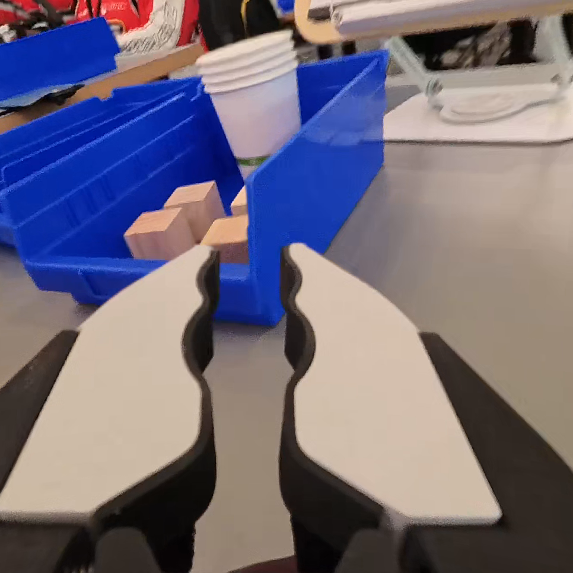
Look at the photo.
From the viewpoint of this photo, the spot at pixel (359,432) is 3.0 inches away.
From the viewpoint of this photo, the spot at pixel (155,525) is 2.7 inches away.
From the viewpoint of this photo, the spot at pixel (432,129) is 20.8 inches away.
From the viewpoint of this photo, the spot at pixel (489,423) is 3.1 inches away.
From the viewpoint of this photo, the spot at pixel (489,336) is 10.1 inches away.
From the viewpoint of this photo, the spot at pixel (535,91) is 21.2 inches away.
